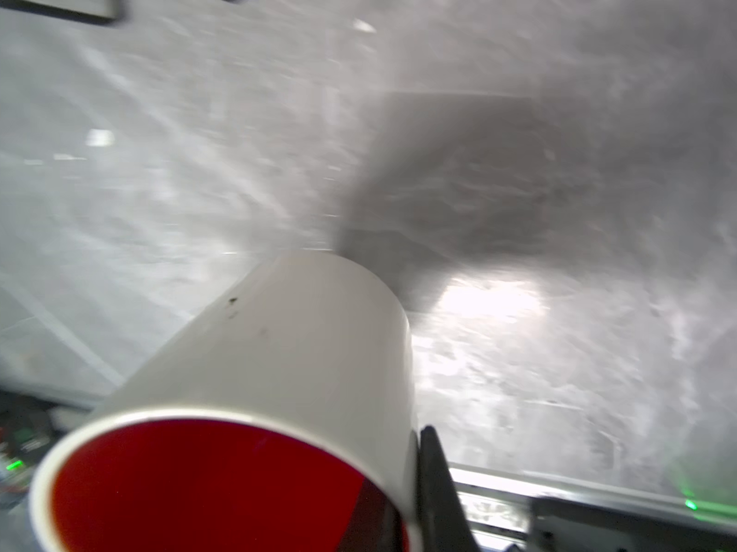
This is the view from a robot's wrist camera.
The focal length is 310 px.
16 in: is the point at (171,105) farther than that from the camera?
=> no
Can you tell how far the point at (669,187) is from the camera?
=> It's about 4.6 in away.
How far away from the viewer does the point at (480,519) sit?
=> 8.0 in, roughly.
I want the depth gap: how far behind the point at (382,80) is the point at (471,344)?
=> Close to 1.1 in.
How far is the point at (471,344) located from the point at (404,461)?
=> It's about 4.3 in.
